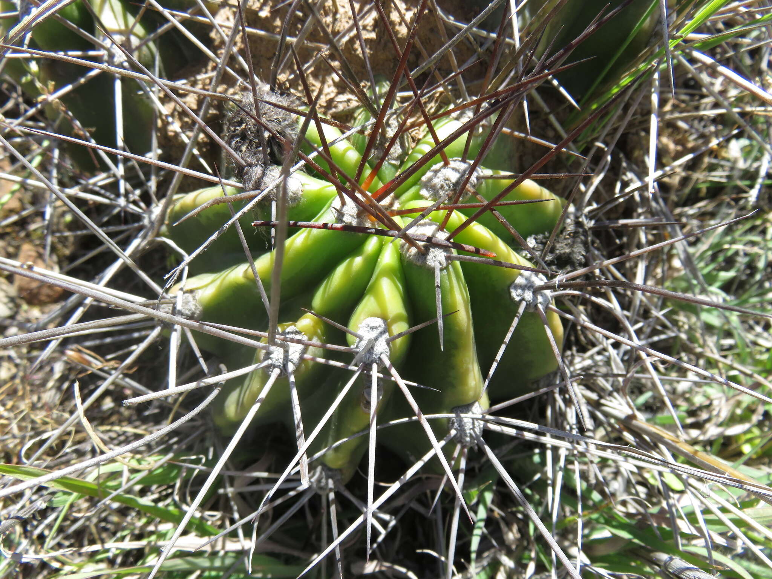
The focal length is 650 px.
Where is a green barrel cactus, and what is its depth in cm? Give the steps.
Position in the image: (372, 288)
Edges: (168, 224), (560, 344)
Size in pixels = sqrt((560 - 168)**2 + (344 - 224)**2) = 410 px
Real size ~ 8.8 cm
Distance from the camera = focal length * real size / size in pixels = 650 * 8.8 / 410 = 14.0 cm
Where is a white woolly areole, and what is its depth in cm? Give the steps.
Position in the image: (448, 180)
Edges: (421, 189), (480, 170)
Size in pixels = sqrt((480 - 421)**2 + (189 - 170)**2) = 62 px
Real size ~ 1.3 cm
Distance from the camera = focal length * real size / size in pixels = 650 * 1.3 / 62 = 13.6 cm
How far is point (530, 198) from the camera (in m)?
0.145
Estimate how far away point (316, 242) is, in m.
0.134
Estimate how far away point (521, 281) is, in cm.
13.8
